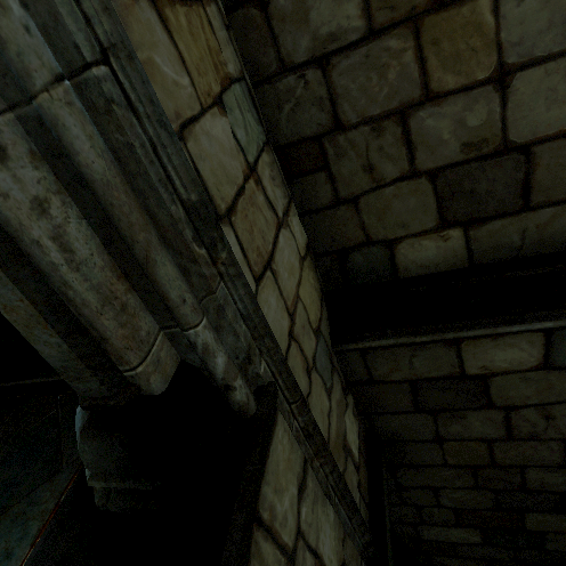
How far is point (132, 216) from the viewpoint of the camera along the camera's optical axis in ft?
2.85

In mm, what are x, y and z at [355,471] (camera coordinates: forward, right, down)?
(2498, 458, 1227)

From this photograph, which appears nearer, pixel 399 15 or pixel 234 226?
pixel 234 226

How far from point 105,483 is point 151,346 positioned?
0.44 m

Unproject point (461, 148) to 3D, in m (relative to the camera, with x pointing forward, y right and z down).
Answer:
(1.98, 0.93, -0.71)

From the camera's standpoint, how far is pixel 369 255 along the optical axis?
245 centimetres

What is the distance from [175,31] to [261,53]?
73 cm

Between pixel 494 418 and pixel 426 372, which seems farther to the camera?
pixel 494 418

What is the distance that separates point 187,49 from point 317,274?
5.30ft

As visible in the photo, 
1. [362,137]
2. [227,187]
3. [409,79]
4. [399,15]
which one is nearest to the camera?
[227,187]

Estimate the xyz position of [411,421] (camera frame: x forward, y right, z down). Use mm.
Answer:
(2886, 944, 1031)

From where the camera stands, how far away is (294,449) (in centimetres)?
157

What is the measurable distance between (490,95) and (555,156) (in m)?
0.48

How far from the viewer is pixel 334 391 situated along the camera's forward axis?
2380 millimetres

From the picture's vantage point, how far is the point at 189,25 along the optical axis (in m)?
1.33

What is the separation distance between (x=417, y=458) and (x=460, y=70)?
2817mm

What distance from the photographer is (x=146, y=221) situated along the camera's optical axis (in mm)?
905

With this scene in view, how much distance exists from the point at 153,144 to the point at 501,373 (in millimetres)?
2447

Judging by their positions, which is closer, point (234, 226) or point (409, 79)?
point (234, 226)

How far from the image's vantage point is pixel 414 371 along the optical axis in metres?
2.54

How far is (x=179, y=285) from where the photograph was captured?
3.28 ft

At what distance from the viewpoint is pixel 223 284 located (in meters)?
1.20

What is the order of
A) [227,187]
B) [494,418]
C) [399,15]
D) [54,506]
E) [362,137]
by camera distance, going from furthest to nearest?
[494,418] > [54,506] > [362,137] > [399,15] > [227,187]
